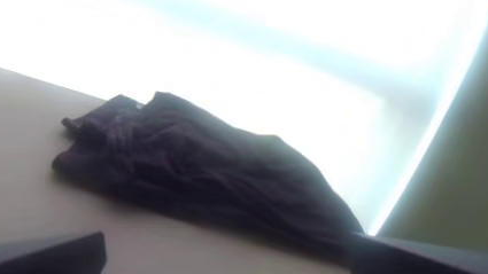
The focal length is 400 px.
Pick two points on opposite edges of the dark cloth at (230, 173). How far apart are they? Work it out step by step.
Physical span ≈ 34.7 cm
Endpoints: (63, 120), (350, 212)
Apparent span = √((350 - 63)² + (212 - 120)²) = 301 px
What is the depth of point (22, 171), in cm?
31.7
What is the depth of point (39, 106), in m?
0.440
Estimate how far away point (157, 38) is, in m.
0.629
